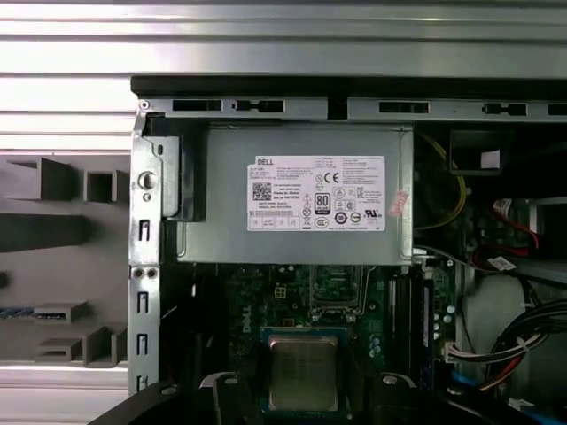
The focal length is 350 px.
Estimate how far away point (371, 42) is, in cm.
35.7
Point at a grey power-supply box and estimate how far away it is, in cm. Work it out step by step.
Pixel: (301, 196)
Edges: (206, 192), (411, 194)
Apparent size = sqrt((411 - 206)**2 + (194 - 192)**2) = 205 px
Actual size ~ 11.6 cm
Depth = focal length * actual size / apparent size = 350 * 11.6 / 205 = 19.8 cm
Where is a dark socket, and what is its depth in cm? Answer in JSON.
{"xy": [337, 288], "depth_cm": 34.0}
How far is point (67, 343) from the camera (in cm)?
33.5
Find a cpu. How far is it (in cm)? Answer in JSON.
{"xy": [304, 372], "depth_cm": 14.7}
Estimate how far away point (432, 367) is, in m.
0.306
